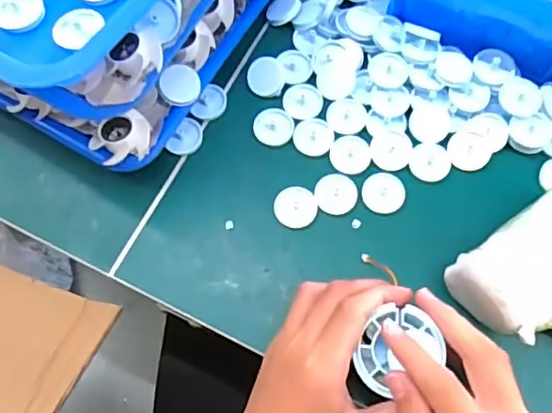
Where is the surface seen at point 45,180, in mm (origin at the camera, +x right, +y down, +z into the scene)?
(-177, -20, 435)

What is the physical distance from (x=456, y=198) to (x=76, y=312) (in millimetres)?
319

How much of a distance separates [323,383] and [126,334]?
84.9cm

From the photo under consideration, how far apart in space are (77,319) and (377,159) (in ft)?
0.90

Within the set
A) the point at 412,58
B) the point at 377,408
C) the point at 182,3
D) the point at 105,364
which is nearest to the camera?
the point at 377,408

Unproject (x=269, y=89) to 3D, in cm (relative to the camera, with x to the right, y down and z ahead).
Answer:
(-0.5, -9.3, 44.3)

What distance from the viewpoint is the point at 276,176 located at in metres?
0.43

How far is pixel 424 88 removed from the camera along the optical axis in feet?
1.41

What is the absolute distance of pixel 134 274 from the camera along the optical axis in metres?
0.41

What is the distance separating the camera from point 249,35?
0.47 meters

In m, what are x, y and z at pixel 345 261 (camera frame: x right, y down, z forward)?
(0.051, 0.040, 0.406)

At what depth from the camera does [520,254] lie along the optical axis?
1.138ft

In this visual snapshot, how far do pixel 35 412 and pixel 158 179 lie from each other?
7.53 inches

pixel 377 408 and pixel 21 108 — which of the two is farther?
pixel 21 108

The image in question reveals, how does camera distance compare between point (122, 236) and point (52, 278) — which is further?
point (52, 278)

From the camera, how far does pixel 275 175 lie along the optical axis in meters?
0.43

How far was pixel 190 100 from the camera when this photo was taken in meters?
0.42

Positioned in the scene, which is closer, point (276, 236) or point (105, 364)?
point (276, 236)

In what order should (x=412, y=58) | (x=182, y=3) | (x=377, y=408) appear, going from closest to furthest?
1. (x=377, y=408)
2. (x=182, y=3)
3. (x=412, y=58)

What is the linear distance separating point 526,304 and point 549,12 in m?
0.21

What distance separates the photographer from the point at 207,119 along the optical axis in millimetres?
443

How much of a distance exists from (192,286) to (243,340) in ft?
0.17

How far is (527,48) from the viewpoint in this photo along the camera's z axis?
1.431 feet
